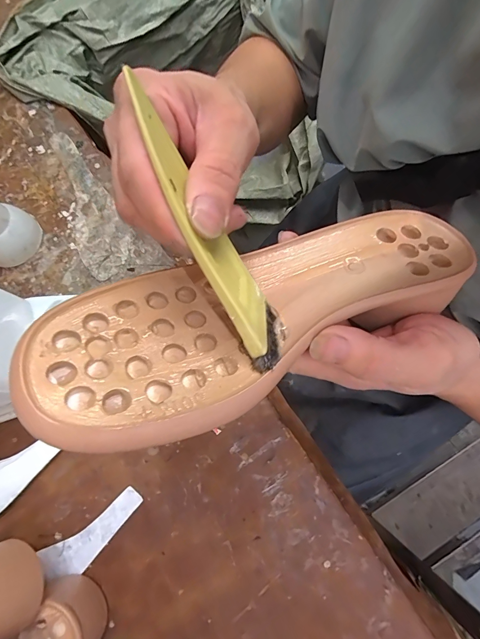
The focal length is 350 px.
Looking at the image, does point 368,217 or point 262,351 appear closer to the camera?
point 262,351

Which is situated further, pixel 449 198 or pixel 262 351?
pixel 449 198

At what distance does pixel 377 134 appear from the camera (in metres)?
0.256

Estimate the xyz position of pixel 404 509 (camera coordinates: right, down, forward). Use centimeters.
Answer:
(38.0, 43.8, 79.7)

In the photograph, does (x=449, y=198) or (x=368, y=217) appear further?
(x=449, y=198)

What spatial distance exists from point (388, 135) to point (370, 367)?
0.181 metres

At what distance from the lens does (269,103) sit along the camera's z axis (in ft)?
0.898

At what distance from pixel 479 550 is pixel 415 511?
277 millimetres

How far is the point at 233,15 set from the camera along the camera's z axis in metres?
0.598

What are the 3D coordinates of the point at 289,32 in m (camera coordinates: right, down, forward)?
(0.044, -0.252, 0.311)

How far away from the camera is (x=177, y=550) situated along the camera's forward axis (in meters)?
0.329

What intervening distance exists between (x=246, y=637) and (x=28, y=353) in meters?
0.333

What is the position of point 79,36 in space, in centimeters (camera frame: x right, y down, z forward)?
(-22.5, -39.8, 49.8)

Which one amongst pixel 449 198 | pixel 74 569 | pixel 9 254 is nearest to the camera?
pixel 449 198

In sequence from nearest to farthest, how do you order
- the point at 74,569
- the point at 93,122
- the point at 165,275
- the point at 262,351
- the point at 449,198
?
the point at 262,351
the point at 165,275
the point at 449,198
the point at 74,569
the point at 93,122

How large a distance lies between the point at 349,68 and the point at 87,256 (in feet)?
1.043

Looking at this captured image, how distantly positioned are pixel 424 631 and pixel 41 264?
1.754 feet

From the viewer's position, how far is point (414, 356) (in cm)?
16.8

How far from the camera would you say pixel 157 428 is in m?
0.142

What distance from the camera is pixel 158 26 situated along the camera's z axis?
21.16 inches

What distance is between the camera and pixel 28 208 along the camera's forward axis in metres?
0.428

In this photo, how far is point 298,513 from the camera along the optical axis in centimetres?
33.6

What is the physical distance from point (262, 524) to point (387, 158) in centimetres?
33.7
